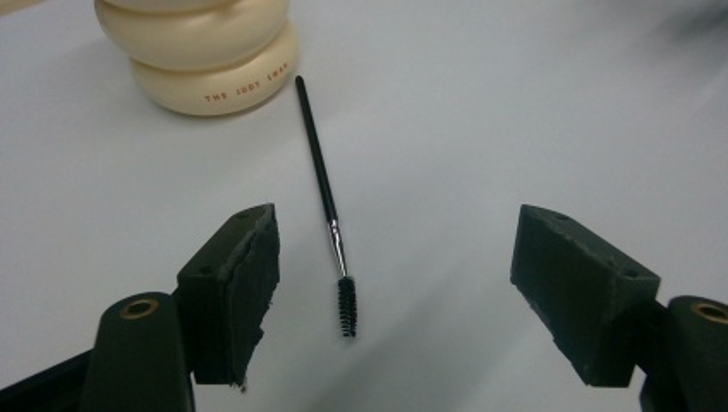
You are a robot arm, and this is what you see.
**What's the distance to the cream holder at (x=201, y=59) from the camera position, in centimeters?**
The camera is 18.7 cm from the cream holder at (x=201, y=59).

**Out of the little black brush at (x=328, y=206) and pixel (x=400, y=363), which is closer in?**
Should be pixel (x=400, y=363).

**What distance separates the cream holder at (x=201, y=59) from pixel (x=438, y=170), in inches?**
Approximately 5.4 in.

